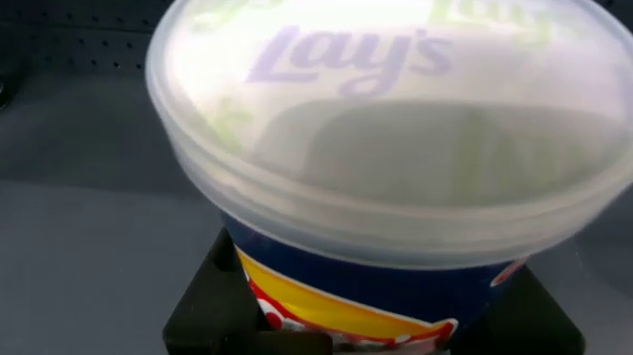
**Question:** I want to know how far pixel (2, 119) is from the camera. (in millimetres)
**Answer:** 353 millimetres

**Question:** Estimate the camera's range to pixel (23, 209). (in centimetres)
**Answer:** 28.5 centimetres

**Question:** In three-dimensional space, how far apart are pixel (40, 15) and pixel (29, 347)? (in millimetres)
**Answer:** 326 millimetres

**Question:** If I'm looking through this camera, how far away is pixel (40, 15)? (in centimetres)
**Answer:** 37.1 centimetres

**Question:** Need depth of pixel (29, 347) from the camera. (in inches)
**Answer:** 8.5 inches

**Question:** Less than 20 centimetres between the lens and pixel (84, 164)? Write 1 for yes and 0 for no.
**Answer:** 0

